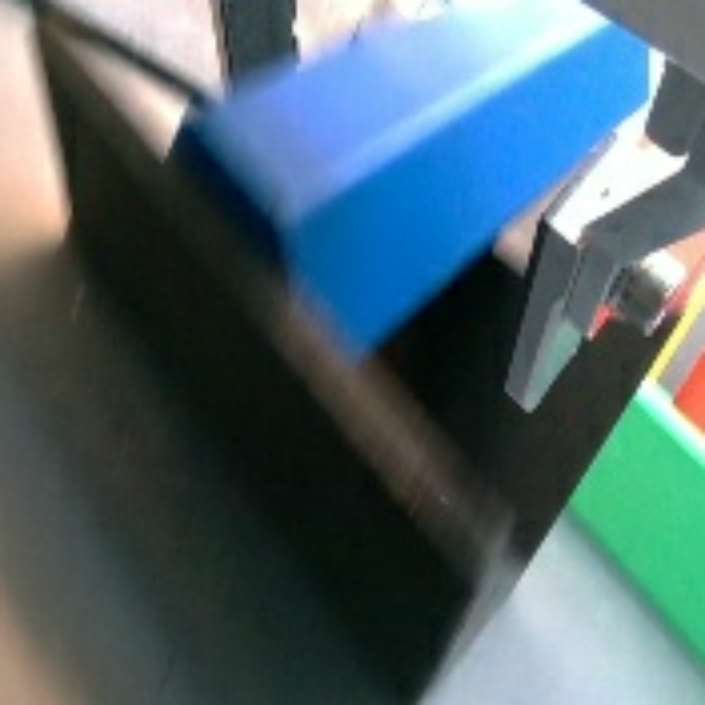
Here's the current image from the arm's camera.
Query: Not the pixel distance, the real one: how far is the spot at pixel [154, 162] from the spot at pixel [62, 46]?
1. 0.019 meters
2. 0.063 meters
3. 0.034 meters
4. 0.010 meters
Result: 3
Query: From the spot at pixel [674, 558], how far is the spot at pixel [26, 50]?
1. 0.297 meters
2. 0.152 meters
Result: 1
Query: Would you say the spot at pixel [154, 162] sits under 0.2 meters away from the camera?
1. No
2. Yes
Result: 2
